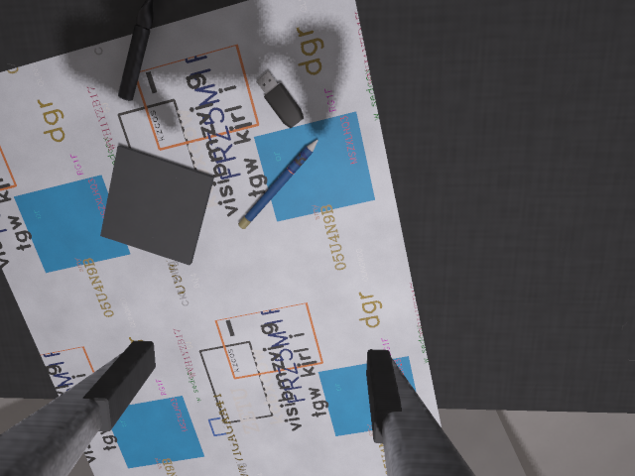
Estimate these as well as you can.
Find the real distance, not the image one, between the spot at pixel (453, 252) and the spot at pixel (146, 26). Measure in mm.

289

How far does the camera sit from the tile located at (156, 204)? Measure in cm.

37.6

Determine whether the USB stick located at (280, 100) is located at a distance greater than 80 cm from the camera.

no

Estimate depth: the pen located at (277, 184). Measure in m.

0.364

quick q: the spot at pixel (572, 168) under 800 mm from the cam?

yes

